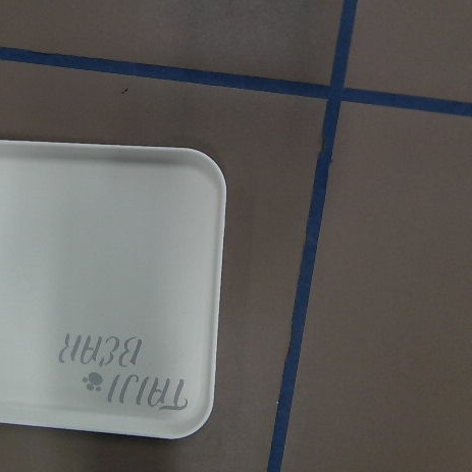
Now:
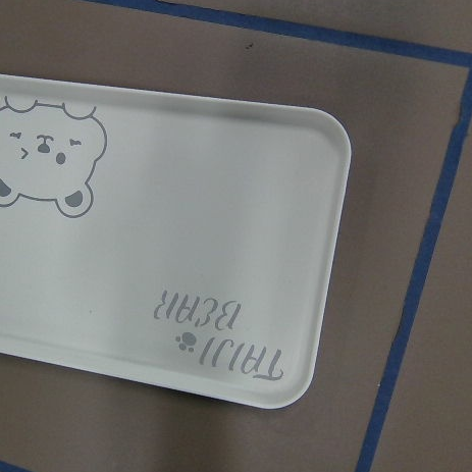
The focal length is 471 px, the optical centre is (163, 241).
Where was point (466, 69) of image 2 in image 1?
[324, 101]
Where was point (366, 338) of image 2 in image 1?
[261, 360]
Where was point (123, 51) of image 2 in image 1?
[4, 103]
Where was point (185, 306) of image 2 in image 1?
[88, 347]
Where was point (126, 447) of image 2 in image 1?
out of view
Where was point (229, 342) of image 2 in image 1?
[134, 377]
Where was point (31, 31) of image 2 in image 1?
out of view
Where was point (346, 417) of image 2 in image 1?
[250, 437]
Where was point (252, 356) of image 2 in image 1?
[157, 388]
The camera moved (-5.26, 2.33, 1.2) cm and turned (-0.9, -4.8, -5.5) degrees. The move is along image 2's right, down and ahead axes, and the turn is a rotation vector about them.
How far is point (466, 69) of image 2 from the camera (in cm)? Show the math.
Match in image 1: (324, 101)
Lens distortion: small
With the camera's turn undone = (324, 101) rotated by (0.9, 4.8, 5.5) degrees = (384, 107)
Disparity in x = 384 - 466 = -82 px
Pixels from centre = 384 - 163 = 221 px
Depth = (focal length * move right - pixels from centre * move ahead) / disparity = (471 * (-5.26) - 221 * 1.2) / (-82) = (-2477.46 - 265.2) / (-82) = -2742.66 / (-82) = 33.4 cm
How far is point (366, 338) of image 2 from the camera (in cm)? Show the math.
Match in image 1: (261, 360)
Lens distortion: small
With the camera's turn undone = (261, 360) rotated by (0.9, 4.8, 5.5) degrees = (291, 365)
Disparity in x = 291 - 366 = -75 px
Pixels from centre = 291 - 163 = 128 px
Depth = (focal length * move right - pixels from centre * move ahead) / disparity = (471 * (-5.26) - 128 * 1.2) / (-75) = (-2477.46 - 153.6) / (-75) = -2631.06 / (-75) = 35.1 cm
